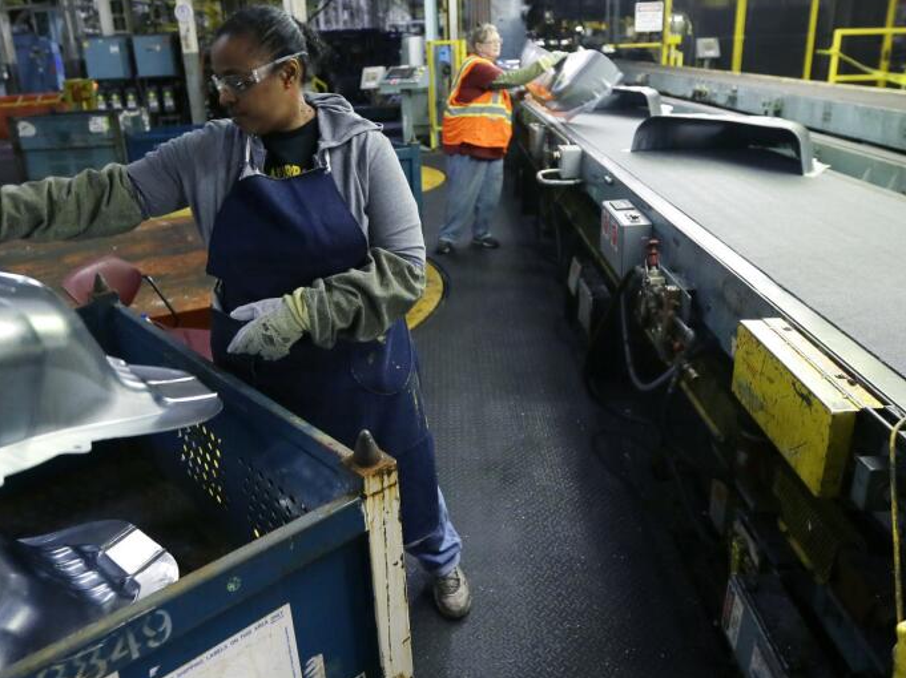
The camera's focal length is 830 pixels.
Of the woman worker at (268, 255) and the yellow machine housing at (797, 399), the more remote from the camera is the woman worker.
